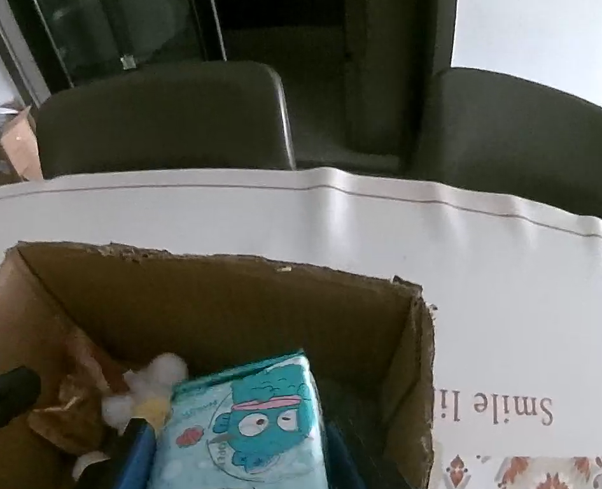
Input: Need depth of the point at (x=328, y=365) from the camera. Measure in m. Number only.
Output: 0.22
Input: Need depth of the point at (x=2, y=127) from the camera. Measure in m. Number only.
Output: 1.20
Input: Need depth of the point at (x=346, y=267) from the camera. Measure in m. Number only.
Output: 0.36
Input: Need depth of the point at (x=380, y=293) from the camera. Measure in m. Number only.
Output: 0.17
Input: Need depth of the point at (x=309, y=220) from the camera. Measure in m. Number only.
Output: 0.40
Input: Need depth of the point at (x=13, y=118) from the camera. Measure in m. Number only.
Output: 1.24
